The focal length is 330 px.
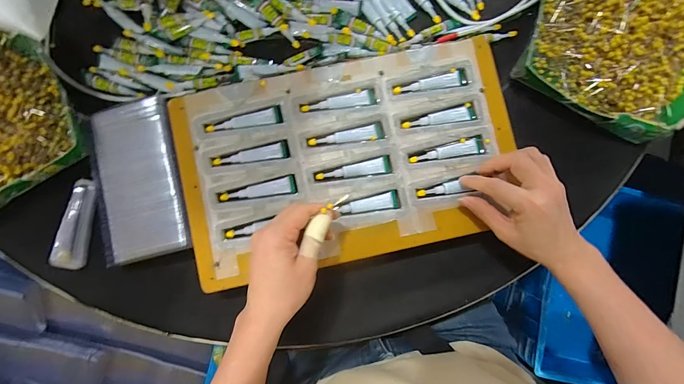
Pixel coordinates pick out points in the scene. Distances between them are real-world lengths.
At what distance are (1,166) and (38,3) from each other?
0.224 metres

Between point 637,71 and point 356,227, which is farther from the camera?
point 637,71

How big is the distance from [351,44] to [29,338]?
0.704m

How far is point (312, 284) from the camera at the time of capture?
29.7cm

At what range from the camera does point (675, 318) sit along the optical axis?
422mm

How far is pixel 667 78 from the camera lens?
0.420 metres

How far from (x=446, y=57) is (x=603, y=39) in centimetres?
20.7

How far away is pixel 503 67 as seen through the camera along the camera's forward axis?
0.433m

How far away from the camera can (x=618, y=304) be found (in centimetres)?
30.4

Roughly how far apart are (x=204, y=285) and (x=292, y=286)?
136 mm

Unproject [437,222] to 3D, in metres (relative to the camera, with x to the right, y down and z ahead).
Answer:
(0.110, 0.035, 0.378)

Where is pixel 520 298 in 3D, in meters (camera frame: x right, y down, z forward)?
(0.371, 0.221, 0.682)

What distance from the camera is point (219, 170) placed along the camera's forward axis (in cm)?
37.6

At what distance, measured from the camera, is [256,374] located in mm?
282

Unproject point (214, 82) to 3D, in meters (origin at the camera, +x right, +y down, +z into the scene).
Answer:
(-0.156, -0.134, 0.401)

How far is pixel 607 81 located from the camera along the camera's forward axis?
41.8cm

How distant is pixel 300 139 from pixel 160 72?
0.198 m

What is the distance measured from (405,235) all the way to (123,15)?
0.456 meters

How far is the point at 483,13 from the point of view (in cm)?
44.0

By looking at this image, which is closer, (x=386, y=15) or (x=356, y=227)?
(x=356, y=227)

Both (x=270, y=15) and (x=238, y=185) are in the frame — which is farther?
(x=270, y=15)
